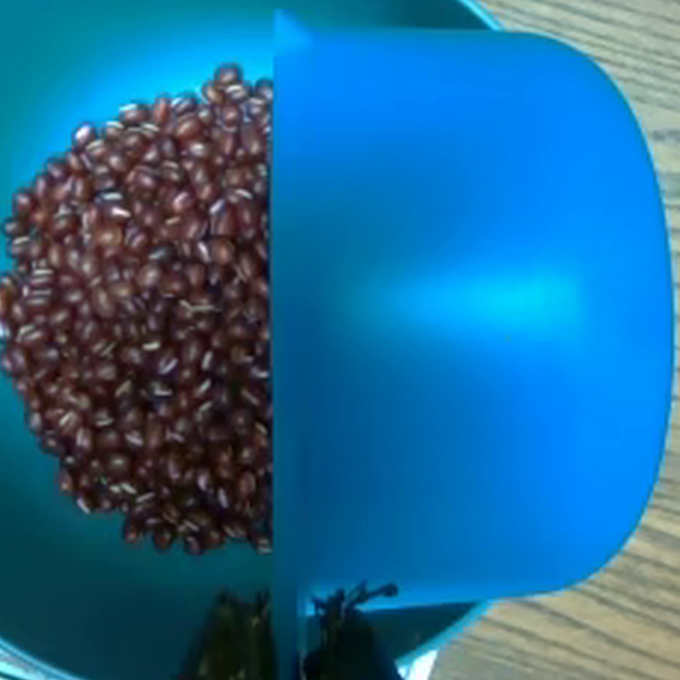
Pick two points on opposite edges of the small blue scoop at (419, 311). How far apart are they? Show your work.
Physical size: about 4.1 cm
Opposite edges: (274, 311), (672, 311)
Size in the image = 672 - 274 = 398 px
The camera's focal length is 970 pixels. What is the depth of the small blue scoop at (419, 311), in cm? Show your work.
Distance = focal length * physical size / size in the image = 970 * 4.1 / 398 = 10.0 cm
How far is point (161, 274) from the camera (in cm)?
24.4
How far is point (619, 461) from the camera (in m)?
0.097
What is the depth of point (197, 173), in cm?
24.9
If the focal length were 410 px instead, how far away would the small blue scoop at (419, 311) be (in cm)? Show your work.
Distance = focal length * physical size / size in the image = 410 * 4.1 / 398 = 4.2 cm
